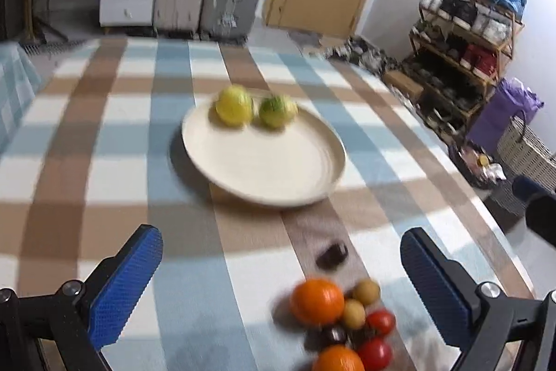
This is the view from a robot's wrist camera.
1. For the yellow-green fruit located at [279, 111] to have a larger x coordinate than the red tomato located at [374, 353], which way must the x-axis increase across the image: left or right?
left
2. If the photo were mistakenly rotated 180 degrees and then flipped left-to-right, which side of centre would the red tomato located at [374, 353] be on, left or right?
right
